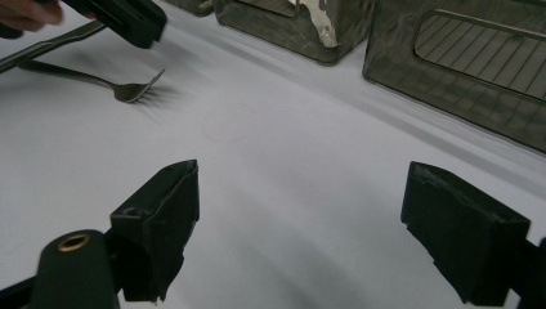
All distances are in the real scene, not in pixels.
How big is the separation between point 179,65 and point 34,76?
14.5 cm

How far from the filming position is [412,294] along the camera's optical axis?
0.387 feet

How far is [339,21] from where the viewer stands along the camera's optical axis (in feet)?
0.680

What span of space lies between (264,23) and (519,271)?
0.244m

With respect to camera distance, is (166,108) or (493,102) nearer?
(493,102)

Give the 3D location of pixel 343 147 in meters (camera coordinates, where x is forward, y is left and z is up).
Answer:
(0.173, -0.043, 0.004)

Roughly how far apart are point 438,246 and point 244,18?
9.93 inches

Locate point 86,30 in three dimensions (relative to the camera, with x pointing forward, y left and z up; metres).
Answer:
(0.308, 0.206, 0.138)

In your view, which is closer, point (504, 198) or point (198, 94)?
point (504, 198)

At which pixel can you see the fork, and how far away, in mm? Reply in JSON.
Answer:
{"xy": [125, 90], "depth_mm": 235}

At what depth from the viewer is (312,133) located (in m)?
0.183

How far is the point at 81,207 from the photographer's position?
0.541ft

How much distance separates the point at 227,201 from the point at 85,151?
11.6 centimetres

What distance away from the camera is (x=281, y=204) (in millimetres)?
153

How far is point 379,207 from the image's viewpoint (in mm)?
145

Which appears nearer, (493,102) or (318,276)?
(318,276)

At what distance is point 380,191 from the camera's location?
5.93 inches

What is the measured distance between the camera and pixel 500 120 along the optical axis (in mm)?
167
